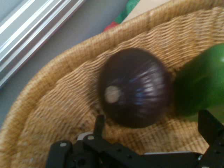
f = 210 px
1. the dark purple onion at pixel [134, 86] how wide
7.1 centimetres
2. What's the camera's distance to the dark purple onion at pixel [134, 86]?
18.2 centimetres
